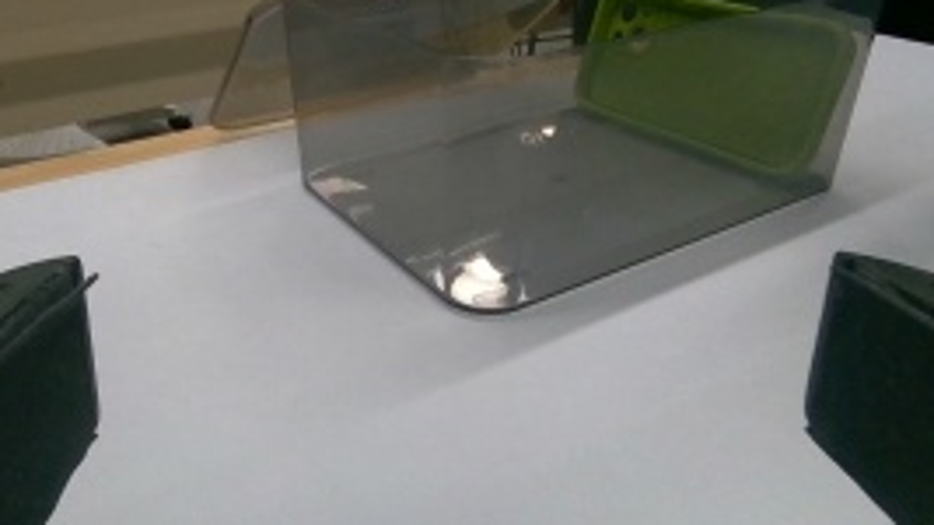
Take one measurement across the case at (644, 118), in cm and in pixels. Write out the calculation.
True size ≈ 25.3 cm
Edges: (303, 153), (852, 97)
Size in the image = √((852 − 303)² + (153 − 97)²) = 552 px
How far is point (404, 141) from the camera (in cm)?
28.4
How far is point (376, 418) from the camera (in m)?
0.24
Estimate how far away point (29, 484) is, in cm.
7.9
